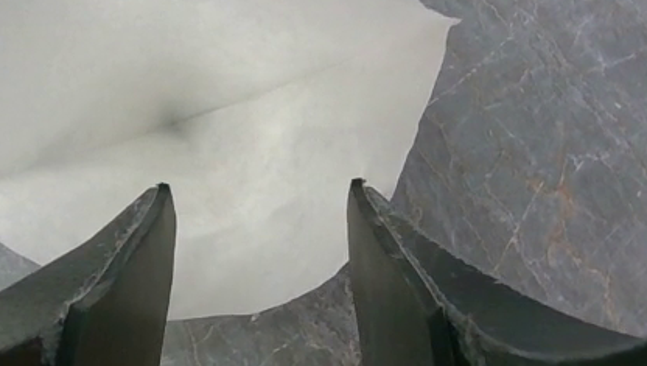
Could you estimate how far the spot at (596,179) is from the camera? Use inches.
Roughly 15.1 inches.

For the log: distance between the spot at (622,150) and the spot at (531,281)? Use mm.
Roughly 93 millimeters.

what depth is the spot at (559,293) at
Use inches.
Roughly 14.7 inches.

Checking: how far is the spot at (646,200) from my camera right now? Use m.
Roughly 0.390 meters.

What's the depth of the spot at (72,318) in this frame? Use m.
Roughly 0.077 meters.

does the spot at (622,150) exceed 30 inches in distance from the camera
No.

